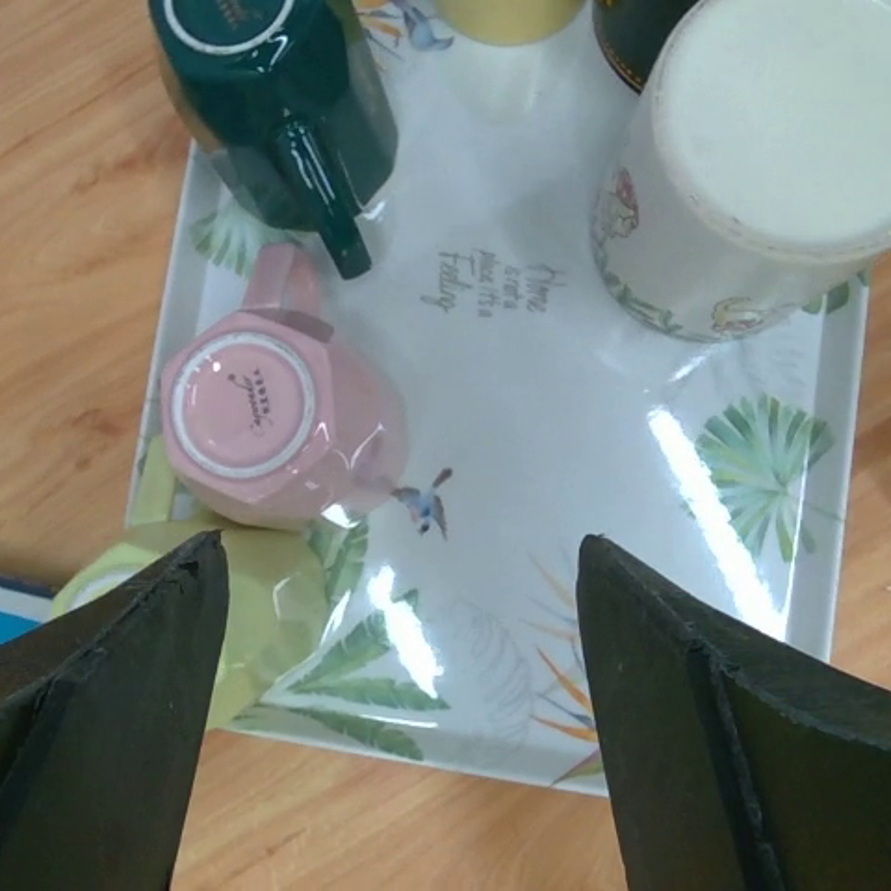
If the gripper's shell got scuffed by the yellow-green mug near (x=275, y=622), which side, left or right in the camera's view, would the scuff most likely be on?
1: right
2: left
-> 2
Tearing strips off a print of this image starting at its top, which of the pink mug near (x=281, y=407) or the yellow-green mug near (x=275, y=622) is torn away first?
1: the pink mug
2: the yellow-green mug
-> 1
